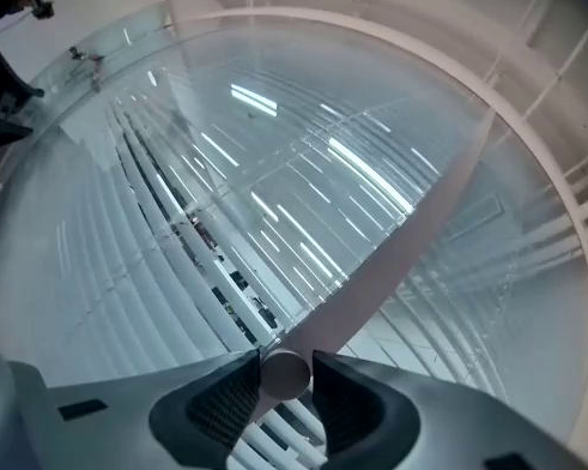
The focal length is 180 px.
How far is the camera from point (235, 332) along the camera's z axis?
142 mm

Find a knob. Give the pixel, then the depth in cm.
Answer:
(286, 377), 9.0 cm

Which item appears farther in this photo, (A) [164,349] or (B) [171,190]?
(B) [171,190]

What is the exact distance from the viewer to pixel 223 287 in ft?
0.520

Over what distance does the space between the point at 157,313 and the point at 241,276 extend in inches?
3.71

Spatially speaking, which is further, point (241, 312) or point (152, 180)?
point (152, 180)

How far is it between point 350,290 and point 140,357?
20.7 centimetres

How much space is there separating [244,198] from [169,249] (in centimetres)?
10.1

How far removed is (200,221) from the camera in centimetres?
18.5

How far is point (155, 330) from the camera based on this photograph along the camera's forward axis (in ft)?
0.434

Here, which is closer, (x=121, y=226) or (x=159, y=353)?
(x=159, y=353)

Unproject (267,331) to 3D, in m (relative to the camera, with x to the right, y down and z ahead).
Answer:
(-0.023, 0.084, 0.142)

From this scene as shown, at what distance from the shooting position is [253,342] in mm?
139

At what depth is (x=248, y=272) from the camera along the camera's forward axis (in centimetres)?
16.5

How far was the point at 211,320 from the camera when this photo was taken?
0.476ft

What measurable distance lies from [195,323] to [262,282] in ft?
0.247

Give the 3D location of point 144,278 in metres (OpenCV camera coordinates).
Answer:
(-0.158, 0.042, 0.152)

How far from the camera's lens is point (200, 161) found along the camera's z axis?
0.722ft
